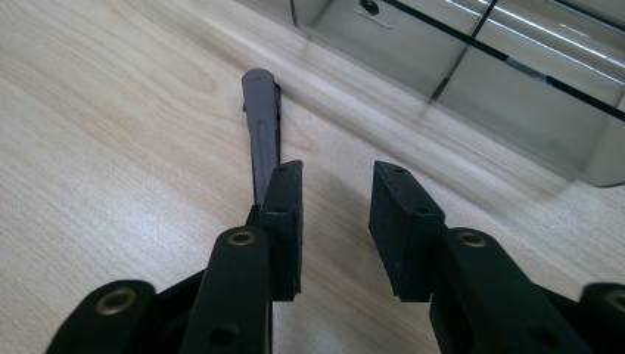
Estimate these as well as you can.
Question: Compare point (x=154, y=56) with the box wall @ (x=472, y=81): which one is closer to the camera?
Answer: The box wall @ (x=472, y=81).

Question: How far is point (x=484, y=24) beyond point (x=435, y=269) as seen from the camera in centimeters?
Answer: 5.9 cm.

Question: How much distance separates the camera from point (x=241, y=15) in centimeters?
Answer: 14.0 cm.

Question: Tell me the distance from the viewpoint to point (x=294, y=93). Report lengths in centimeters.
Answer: 13.1 cm.

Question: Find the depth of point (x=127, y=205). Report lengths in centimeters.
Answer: 12.4 cm.

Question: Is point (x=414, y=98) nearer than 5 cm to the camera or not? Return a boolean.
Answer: False

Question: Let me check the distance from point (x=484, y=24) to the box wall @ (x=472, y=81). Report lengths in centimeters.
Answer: 5.1 cm.

